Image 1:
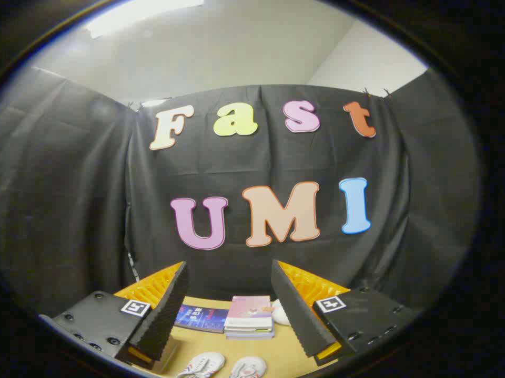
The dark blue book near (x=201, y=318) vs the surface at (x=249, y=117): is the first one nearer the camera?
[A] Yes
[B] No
[A]

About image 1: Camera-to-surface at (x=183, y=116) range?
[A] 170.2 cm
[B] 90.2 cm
[B]

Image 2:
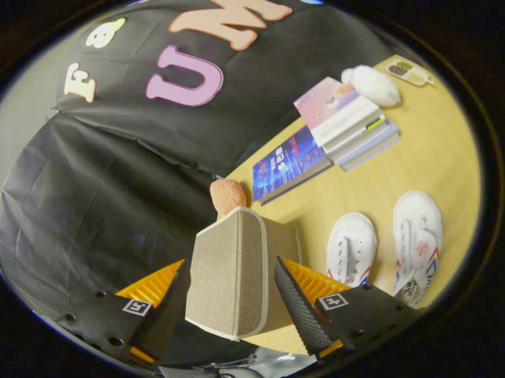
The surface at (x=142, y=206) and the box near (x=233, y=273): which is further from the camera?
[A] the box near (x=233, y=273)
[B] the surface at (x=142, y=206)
[B]

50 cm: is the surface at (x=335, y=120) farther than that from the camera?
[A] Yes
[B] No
[B]

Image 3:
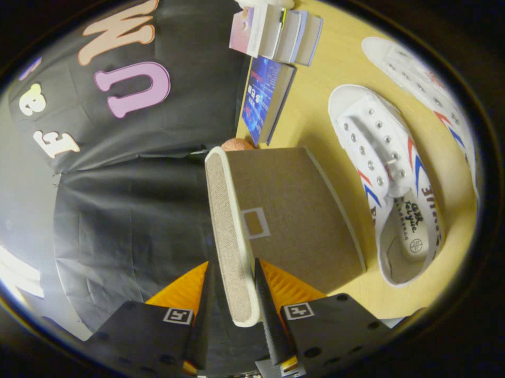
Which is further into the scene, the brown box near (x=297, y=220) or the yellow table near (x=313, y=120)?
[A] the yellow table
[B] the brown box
[A]

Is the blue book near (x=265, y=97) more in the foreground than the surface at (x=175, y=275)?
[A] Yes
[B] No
[A]

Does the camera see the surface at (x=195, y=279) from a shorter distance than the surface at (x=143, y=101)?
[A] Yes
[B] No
[A]

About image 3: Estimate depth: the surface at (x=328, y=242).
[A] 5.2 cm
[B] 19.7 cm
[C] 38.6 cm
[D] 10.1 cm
[B]

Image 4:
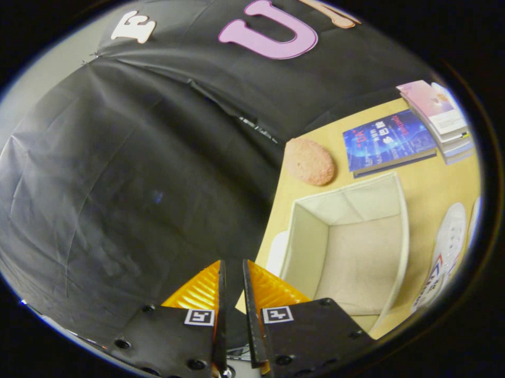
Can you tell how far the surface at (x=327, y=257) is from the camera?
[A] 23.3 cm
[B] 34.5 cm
[B]

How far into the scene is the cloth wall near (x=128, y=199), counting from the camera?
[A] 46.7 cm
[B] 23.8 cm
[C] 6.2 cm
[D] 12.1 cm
[A]

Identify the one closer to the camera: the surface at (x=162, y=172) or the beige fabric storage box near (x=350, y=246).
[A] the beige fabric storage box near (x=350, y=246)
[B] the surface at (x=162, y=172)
[A]

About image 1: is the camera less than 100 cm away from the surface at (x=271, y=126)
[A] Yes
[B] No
[A]

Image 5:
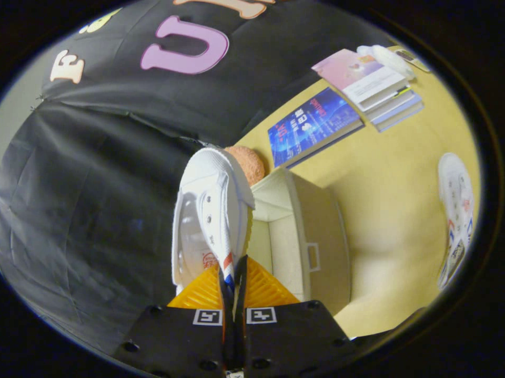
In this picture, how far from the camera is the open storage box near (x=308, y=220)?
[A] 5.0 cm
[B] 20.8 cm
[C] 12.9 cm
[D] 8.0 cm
[B]

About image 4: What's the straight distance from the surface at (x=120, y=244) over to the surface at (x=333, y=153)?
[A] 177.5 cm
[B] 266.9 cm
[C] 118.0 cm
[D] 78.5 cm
[D]

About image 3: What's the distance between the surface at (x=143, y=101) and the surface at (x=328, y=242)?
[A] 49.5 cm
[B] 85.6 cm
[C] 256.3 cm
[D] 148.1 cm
[B]

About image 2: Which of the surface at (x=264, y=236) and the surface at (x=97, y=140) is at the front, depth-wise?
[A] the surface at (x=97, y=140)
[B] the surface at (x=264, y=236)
[B]

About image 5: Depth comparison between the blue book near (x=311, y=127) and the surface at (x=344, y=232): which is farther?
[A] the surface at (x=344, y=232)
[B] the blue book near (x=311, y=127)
[B]

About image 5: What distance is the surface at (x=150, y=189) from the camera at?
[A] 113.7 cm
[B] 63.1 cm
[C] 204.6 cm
[B]

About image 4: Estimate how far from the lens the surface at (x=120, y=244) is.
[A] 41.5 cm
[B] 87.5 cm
[A]

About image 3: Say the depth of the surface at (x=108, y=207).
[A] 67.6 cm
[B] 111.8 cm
[A]

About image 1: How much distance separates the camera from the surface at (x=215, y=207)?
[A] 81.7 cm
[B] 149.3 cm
[A]

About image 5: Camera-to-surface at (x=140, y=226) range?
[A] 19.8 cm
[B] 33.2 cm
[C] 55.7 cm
[C]

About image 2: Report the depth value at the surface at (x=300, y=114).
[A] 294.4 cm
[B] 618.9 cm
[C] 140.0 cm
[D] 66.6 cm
[D]

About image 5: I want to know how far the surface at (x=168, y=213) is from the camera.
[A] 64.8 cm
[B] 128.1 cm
[A]

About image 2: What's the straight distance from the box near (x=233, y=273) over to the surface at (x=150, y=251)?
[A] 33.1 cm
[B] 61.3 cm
[B]

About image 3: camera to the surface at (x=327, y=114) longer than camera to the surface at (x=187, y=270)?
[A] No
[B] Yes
[A]

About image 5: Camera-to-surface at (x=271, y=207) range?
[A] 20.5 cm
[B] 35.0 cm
[B]

